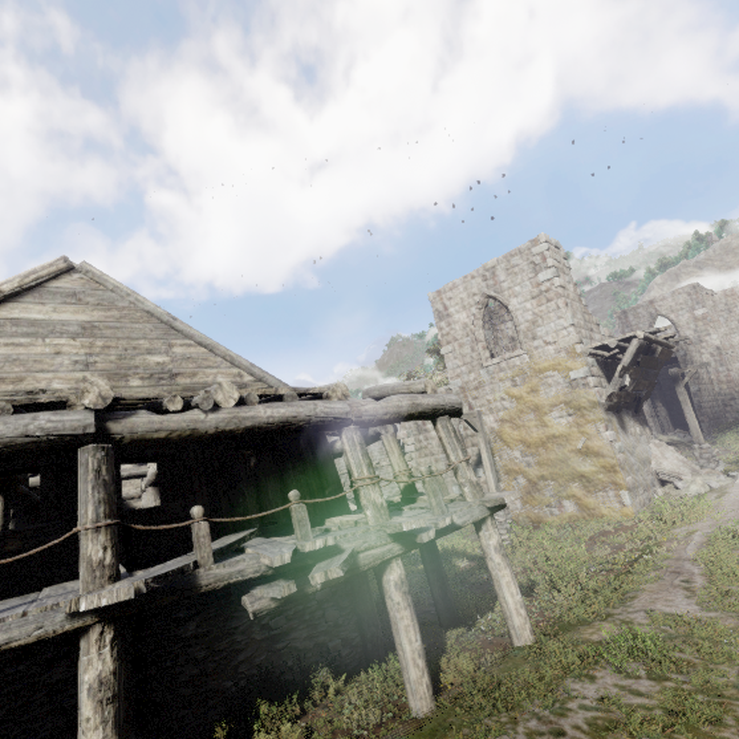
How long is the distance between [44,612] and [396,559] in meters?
4.82

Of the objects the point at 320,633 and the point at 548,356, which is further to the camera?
the point at 548,356

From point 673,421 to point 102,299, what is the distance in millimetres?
39762

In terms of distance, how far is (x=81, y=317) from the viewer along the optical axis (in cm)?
823

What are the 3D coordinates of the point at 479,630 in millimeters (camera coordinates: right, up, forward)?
(2330, -5567, 9136)

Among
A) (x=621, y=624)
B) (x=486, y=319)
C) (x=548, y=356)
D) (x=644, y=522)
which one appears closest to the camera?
(x=621, y=624)

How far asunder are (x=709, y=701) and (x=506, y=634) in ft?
13.4

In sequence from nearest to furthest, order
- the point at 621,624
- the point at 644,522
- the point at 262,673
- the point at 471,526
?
the point at 262,673 < the point at 621,624 < the point at 644,522 < the point at 471,526

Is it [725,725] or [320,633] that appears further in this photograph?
[320,633]

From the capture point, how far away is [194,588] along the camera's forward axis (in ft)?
17.9

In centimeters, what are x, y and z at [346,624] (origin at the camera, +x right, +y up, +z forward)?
(-46, -514, 853)

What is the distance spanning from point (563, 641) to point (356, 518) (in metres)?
4.05

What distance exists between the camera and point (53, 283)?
8167mm

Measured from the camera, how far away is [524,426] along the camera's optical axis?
1802 centimetres

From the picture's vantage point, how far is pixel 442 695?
6.74 meters

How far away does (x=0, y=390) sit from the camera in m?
7.19

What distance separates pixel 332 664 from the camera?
7986 millimetres

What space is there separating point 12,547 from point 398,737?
6.26 metres

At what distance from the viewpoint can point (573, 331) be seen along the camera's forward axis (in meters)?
16.9

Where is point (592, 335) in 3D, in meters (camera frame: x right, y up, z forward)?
(9.38, 1.44, 18.38)

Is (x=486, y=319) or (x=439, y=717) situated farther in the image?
(x=486, y=319)

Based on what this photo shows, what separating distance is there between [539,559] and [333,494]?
734 centimetres

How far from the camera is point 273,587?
5832mm
